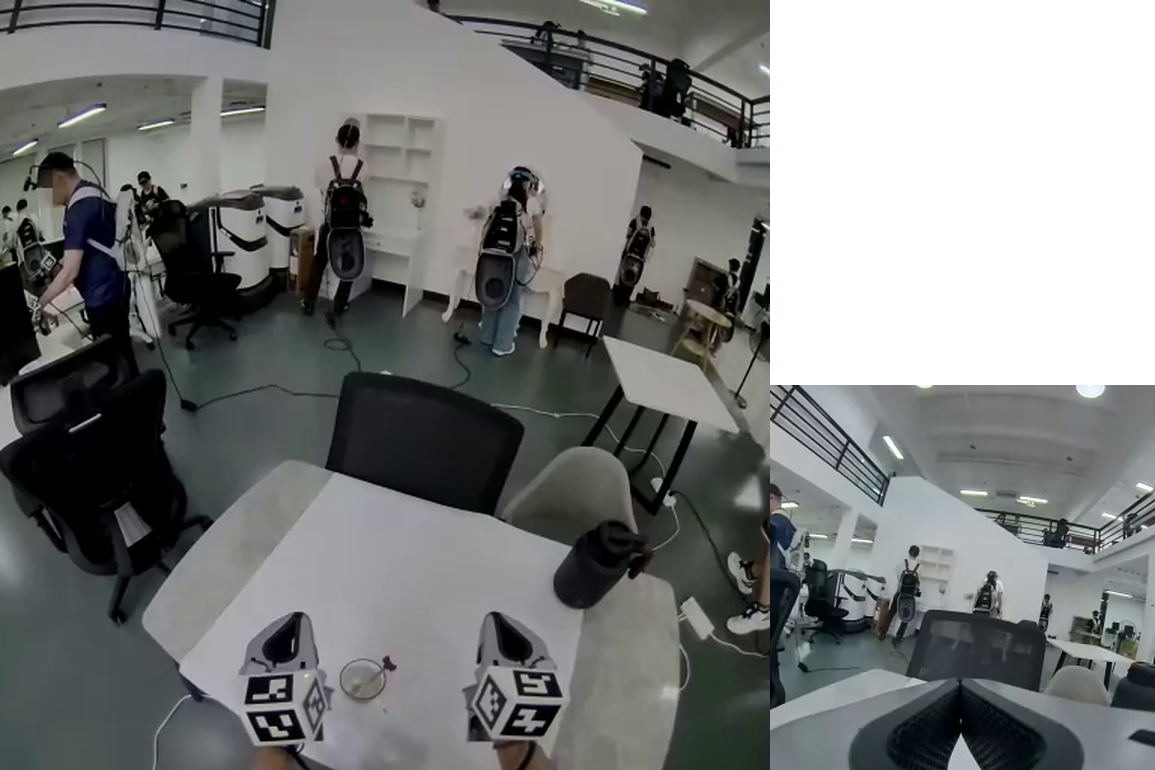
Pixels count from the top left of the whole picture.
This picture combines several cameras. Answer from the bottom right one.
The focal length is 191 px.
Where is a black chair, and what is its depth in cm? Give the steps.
Pixel: (976, 648)
Edge pixels: (915, 642), (1043, 654)
Apparent size = sqrt((1043 - 915)**2 + (654 - 642)**2) = 129 px
Physical size ~ 46.3 cm
Distance from the camera = focal length * physical size / apparent size = 191 * 46.3 / 129 = 68.6 cm
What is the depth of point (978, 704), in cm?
8.6
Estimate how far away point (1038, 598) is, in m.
3.511
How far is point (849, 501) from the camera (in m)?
3.238
